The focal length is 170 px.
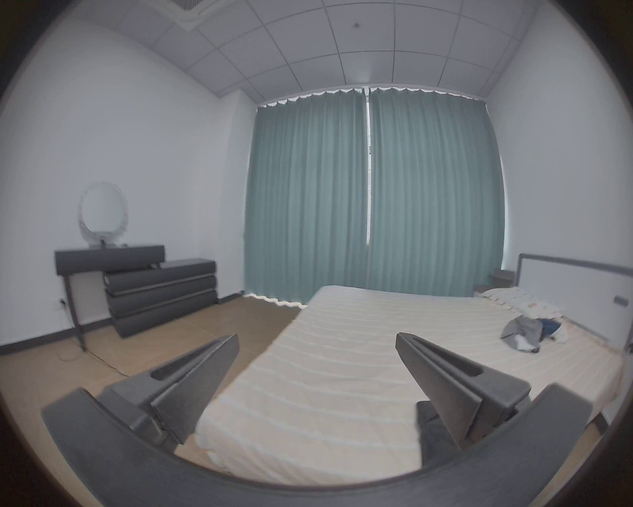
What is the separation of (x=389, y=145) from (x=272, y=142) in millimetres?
1538

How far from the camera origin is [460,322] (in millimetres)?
798

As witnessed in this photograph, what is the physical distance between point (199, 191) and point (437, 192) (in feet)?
9.340

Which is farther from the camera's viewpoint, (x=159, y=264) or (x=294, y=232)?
(x=294, y=232)

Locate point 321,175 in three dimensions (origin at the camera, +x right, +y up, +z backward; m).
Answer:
(0.072, 0.927, -1.928)

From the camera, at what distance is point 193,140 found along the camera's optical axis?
5.318 ft

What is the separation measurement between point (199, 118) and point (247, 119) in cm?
67.8

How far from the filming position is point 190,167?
1.676 metres

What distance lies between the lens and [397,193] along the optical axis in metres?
1.692

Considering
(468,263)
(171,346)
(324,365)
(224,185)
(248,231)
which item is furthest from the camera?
(248,231)

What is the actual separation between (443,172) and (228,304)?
299.4 cm

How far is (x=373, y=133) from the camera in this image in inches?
66.70

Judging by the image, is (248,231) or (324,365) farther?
(248,231)

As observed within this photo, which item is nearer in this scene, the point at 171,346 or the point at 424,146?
the point at 171,346

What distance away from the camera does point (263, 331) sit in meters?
1.478

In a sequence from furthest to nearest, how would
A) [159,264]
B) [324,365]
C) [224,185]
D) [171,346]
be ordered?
[224,185], [159,264], [171,346], [324,365]

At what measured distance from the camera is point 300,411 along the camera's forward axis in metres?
0.340

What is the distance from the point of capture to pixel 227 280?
2060mm

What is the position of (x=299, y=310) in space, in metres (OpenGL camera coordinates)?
(-0.199, -0.704, -2.060)

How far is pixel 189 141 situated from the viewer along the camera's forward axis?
1.571 m

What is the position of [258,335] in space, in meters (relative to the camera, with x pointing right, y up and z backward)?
(-0.506, -0.732, -1.402)

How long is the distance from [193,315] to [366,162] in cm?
255.1

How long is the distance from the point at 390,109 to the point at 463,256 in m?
1.939
